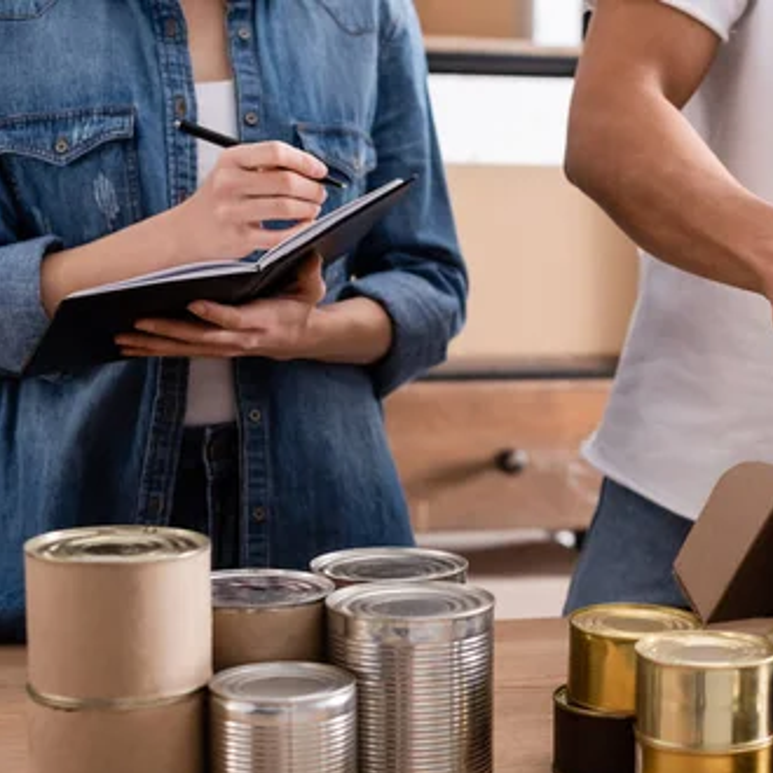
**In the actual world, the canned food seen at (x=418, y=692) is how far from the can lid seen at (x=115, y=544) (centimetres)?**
17.0 centimetres

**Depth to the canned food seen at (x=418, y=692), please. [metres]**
1.294 metres

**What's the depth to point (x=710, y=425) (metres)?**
1.785 metres

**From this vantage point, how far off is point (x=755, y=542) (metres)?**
1.505 metres

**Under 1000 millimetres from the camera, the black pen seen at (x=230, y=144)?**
no

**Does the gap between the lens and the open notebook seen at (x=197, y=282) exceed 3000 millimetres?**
no

